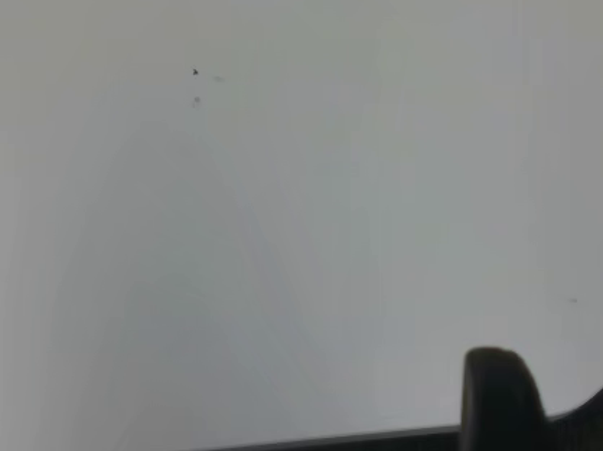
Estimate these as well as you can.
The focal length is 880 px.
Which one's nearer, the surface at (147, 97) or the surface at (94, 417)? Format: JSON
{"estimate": "surface at (94, 417)"}

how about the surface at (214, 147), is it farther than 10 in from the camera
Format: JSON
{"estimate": true}

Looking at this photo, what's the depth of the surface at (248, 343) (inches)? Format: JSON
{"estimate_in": 19.5}

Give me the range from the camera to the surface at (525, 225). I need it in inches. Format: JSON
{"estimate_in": 20.4}

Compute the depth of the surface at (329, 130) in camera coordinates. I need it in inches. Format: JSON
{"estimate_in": 21.6}

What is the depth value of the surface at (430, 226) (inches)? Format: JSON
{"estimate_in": 20.5}

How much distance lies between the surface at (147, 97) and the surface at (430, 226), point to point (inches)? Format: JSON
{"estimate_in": 7.8}

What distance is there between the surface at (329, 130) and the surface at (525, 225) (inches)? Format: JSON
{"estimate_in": 5.2}

